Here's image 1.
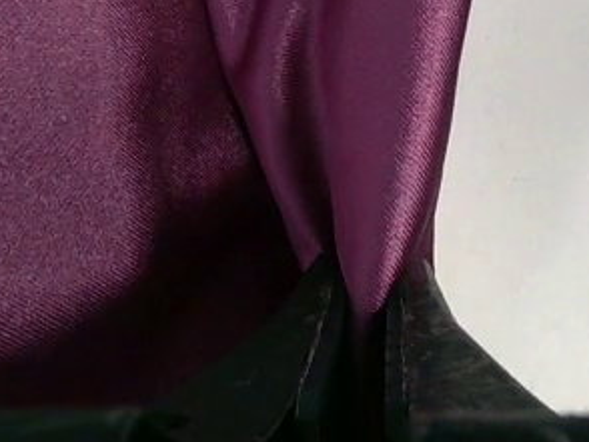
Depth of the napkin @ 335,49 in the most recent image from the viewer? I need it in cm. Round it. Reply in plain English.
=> The depth is 12 centimeters.
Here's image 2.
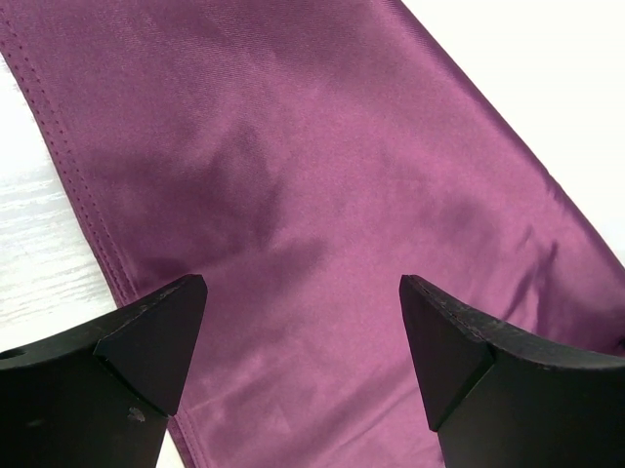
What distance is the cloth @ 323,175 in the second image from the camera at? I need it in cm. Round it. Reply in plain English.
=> Estimated at 18 centimeters.
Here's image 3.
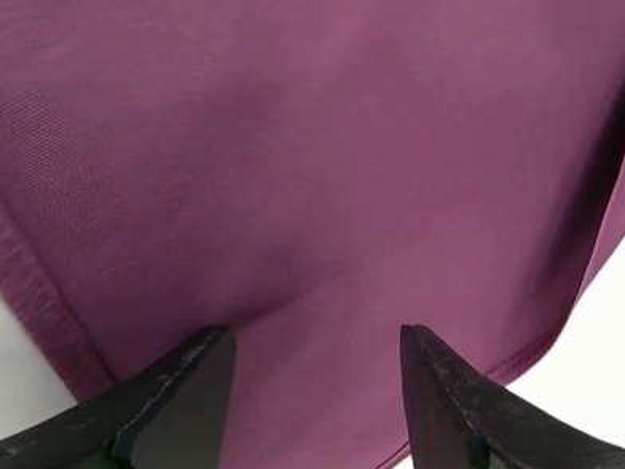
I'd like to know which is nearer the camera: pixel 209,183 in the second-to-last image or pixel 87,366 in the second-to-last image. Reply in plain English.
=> I'd say pixel 87,366 in the second-to-last image.
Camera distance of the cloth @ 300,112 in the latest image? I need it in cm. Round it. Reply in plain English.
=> Somewhere near 15 centimeters.
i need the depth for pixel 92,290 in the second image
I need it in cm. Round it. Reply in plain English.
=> 16 centimeters from the camera.
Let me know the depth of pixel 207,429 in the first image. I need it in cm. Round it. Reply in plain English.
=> It's about 7 centimeters away.
